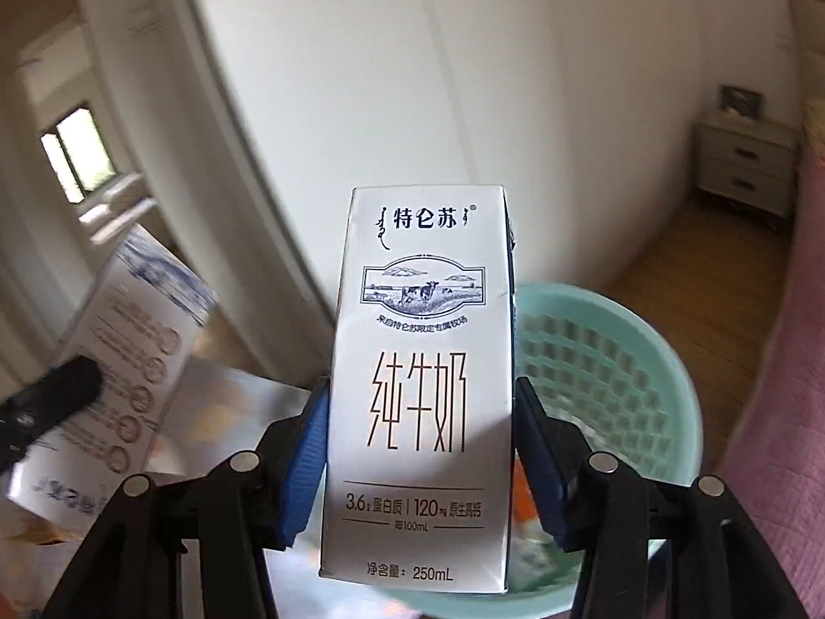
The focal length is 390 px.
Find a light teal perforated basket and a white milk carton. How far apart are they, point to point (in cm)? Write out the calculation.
Light teal perforated basket: at (600, 369), depth ~ 30.8 cm
White milk carton: at (419, 454), depth ~ 9.1 cm
Difference across the image ~ 15.5 cm
Depth difference = 30.8 - 9.1 = 21.7 cm
Total distance = sqrt(difference across the image**2 + depth difference**2) = sqrt(15.5**2 + 21.7**2) = 26.7 cm
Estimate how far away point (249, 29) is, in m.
0.361
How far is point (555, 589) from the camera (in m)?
0.139
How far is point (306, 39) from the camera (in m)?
0.416
